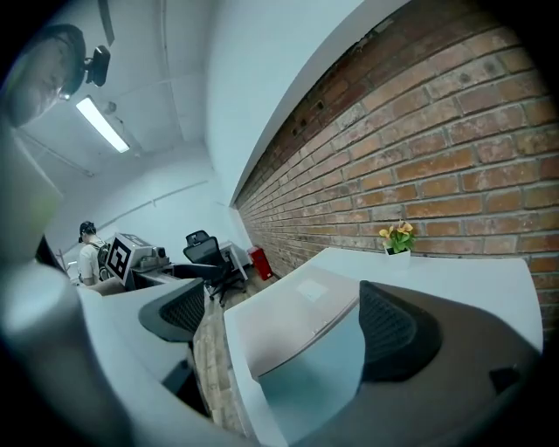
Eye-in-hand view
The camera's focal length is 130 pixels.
The camera is separated from the surface at (249, 192) by 158 cm.
Ranking the surface at (319, 189) and the surface at (342, 120) by depth, the farther comes out as the surface at (319, 189).
From the lens, the surface at (194, 127) is about 203 cm away.
The surface at (265, 116) lies at roughly 50 cm from the camera.
